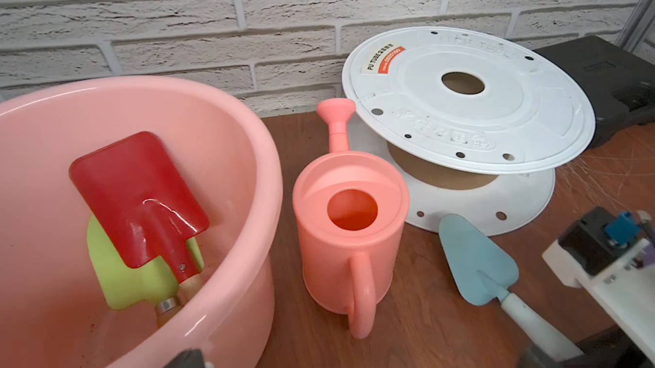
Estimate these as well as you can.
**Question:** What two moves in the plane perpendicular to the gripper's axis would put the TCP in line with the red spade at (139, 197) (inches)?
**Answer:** left 6.7 inches, down 1.6 inches

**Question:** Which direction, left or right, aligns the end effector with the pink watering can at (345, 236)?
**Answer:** left

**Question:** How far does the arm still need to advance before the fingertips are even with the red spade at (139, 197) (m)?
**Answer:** 0.154 metres

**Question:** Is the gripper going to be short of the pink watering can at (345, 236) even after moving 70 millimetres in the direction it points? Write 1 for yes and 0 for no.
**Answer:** 1

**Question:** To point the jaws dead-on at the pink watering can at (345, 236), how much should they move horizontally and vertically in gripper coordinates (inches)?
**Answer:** left 0.5 inches, down 2.3 inches

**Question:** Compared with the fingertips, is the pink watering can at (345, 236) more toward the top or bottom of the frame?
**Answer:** top

